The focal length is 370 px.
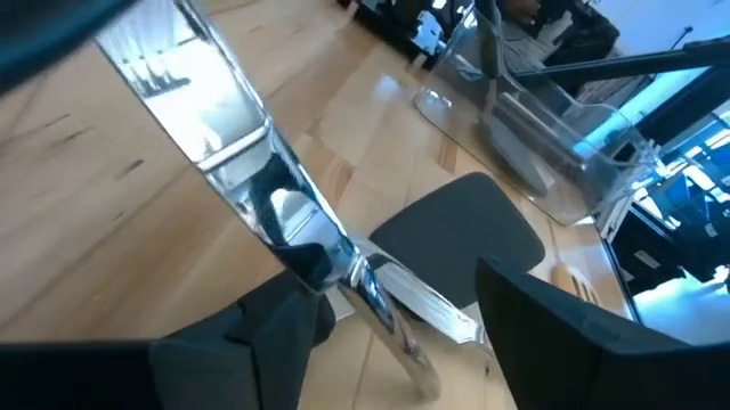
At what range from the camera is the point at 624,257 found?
593 millimetres

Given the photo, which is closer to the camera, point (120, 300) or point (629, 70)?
point (120, 300)

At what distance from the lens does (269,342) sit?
6.5cm

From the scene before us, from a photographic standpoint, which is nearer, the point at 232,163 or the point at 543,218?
the point at 232,163

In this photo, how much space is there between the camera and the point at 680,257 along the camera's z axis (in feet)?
1.894

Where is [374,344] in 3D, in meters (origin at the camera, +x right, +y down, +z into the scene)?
(0.004, 0.066, 0.180)

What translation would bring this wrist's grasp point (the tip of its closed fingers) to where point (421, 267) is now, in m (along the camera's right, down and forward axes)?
(0.021, 0.015, 0.106)

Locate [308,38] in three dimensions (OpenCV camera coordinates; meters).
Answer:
(-0.057, -0.167, 0.359)

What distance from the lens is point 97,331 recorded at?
12.3cm

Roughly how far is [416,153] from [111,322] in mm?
260

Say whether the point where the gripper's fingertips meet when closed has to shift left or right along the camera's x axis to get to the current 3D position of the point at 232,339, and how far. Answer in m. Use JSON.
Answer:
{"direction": "left", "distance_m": 0.032}

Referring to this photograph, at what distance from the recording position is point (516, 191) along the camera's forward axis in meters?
0.402

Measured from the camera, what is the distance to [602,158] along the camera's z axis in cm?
38.3

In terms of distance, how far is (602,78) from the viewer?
18.21 inches

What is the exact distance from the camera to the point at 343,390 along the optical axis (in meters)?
0.157

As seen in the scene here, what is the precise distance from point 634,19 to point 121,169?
4.399m

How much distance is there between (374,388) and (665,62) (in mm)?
513

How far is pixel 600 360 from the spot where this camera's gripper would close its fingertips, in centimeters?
5.8

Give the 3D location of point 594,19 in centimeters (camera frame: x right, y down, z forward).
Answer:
(100.1, -83.3, 160.9)

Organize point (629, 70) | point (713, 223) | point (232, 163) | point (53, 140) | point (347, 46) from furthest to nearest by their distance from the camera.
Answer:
point (713, 223) → point (629, 70) → point (347, 46) → point (53, 140) → point (232, 163)

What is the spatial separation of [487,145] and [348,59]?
174 mm

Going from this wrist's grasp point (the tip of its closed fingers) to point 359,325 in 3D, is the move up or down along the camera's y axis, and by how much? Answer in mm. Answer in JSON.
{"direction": "down", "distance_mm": 39}

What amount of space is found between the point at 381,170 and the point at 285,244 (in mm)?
213

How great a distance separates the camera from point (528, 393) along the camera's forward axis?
7.9 cm

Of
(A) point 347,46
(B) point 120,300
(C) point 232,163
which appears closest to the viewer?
(C) point 232,163

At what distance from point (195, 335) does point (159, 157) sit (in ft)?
0.481
